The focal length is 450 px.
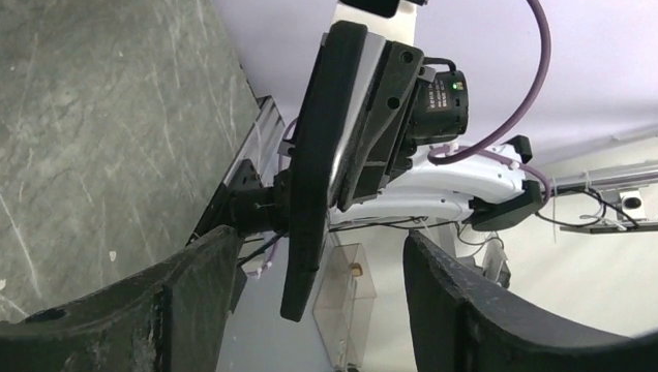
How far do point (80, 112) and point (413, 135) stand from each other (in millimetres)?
310

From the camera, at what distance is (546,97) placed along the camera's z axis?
2.670 ft

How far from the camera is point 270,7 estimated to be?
2.447 feet

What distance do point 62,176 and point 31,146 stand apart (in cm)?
3.6

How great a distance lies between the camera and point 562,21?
2.335 ft

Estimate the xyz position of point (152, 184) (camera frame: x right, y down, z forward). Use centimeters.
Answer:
(-19.6, -0.2, 50.0)

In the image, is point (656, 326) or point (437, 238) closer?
point (437, 238)

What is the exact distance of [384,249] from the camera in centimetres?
129.4

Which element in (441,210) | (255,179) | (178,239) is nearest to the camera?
(178,239)

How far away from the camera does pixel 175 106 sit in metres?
0.564

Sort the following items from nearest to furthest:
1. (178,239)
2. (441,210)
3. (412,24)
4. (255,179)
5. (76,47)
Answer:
(412,24), (76,47), (178,239), (441,210), (255,179)

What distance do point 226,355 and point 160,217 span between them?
0.664ft

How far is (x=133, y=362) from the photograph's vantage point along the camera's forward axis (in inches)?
2.93

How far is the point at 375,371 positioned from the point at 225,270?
5.872 ft

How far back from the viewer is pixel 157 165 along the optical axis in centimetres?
51.3

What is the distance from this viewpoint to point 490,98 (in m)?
0.796

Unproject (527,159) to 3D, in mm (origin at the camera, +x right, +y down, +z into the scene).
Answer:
(247, -33, 549)

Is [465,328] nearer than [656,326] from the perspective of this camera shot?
Yes

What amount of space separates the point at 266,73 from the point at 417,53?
1.930 ft

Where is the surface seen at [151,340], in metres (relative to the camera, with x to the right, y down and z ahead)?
(-0.032, 0.028, 0.082)

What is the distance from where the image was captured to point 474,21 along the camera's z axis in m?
0.708

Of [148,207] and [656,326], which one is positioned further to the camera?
[656,326]

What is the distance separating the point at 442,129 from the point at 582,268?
114.0cm
